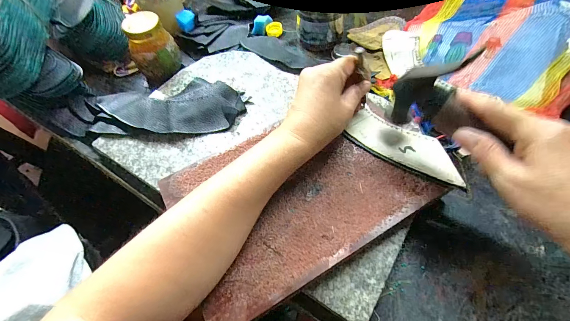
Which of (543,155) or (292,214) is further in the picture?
(292,214)

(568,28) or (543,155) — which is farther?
(568,28)

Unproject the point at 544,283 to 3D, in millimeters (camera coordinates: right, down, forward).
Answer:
(246, 117, 269)

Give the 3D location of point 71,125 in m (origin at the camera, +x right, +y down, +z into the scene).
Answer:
(-0.318, -0.051, 0.422)

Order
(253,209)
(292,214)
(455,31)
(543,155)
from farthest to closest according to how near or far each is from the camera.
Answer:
(455,31)
(292,214)
(253,209)
(543,155)

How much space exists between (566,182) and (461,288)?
0.146 m

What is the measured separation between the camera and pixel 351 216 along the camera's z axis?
0.281 m

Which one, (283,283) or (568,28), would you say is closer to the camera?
(283,283)

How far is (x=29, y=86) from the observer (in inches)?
15.73

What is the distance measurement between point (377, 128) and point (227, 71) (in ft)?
0.844

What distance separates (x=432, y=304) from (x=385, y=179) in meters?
0.125

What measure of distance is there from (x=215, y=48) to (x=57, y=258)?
1.412 ft

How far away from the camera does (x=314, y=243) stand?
26.9cm

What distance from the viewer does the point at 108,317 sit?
0.178m

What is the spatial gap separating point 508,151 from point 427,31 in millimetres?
318

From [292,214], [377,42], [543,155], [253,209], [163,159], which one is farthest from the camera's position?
[377,42]

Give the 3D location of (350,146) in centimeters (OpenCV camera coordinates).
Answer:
(7.5, -1.6, 32.7)

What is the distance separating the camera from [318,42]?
0.490 metres

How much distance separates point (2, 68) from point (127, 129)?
0.559 feet

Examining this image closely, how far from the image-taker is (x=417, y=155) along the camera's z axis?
309mm

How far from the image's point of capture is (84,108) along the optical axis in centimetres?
43.6

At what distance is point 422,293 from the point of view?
273 millimetres

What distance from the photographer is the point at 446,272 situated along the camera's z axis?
282 mm
